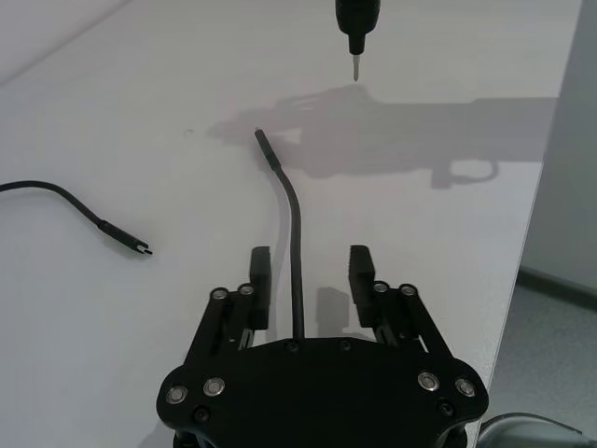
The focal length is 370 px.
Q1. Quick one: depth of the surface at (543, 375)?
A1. 0.841 m

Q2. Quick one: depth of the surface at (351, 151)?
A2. 0.267 m

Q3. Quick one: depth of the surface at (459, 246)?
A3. 0.201 m

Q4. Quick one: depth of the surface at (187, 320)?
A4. 0.191 m

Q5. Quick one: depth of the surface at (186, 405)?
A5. 0.092 m

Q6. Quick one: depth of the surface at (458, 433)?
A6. 0.093 m

